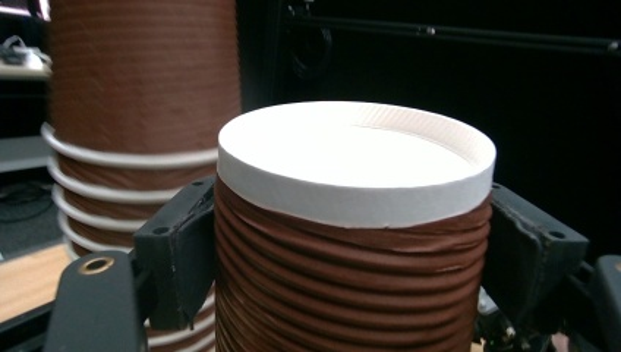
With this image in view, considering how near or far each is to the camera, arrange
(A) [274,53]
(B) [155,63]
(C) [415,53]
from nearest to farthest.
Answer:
1. (B) [155,63]
2. (C) [415,53]
3. (A) [274,53]

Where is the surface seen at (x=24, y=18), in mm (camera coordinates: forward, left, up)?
(1325, 1198, 661)

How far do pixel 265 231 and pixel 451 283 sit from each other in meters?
0.04

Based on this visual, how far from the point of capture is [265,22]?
4.847ft

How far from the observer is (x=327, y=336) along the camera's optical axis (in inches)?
2.38

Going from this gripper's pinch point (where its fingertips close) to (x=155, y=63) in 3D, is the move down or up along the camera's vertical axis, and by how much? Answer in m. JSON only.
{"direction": "up", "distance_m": 0.049}

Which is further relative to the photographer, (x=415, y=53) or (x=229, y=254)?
(x=415, y=53)

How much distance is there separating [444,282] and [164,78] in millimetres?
116

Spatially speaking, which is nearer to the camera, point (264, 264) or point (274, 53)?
point (264, 264)

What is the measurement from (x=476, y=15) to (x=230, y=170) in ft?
3.90

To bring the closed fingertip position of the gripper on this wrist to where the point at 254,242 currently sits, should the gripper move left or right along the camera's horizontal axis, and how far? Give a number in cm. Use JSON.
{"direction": "left", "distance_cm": 2.1}

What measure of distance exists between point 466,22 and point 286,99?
0.86m

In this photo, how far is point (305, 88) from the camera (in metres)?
1.51

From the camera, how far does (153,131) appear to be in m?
0.12

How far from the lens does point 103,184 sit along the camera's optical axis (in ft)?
0.41

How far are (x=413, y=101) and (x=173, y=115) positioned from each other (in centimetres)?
117.9

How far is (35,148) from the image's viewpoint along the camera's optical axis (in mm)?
1478

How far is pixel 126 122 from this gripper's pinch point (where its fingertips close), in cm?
8.5

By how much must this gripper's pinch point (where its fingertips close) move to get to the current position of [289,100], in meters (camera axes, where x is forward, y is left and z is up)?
(1.472, 0.117, 0.386)

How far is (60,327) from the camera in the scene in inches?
1.95

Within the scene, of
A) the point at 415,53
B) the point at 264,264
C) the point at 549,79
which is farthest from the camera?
the point at 415,53

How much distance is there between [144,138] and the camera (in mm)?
123

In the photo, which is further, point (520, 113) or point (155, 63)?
point (520, 113)

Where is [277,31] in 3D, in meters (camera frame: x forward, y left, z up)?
(1.443, 0.151, 0.659)

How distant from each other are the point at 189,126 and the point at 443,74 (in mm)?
1147

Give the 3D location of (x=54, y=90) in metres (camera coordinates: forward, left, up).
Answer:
(0.125, 0.102, 0.034)

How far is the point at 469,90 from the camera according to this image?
106.0cm
